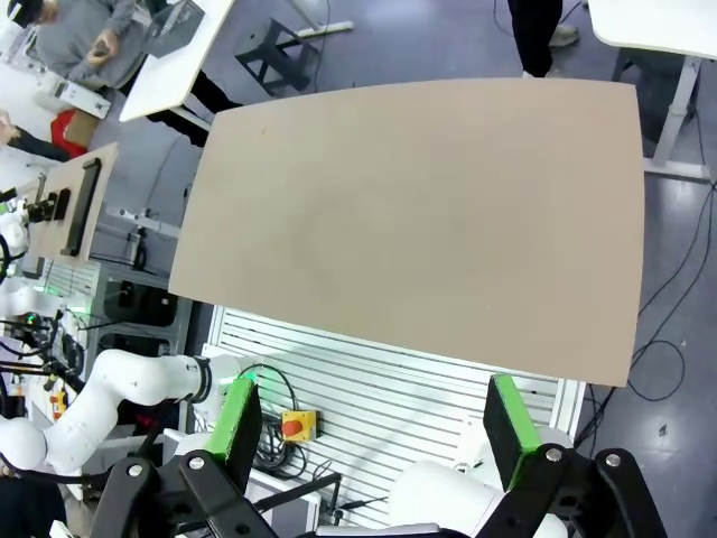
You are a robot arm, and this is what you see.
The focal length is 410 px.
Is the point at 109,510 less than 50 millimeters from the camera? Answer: No.
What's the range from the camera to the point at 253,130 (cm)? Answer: 109.4 centimeters.
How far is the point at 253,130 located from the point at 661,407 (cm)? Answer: 168.6 centimeters.
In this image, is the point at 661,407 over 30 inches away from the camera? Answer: Yes.
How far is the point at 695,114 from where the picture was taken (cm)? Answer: 122.6 centimeters.
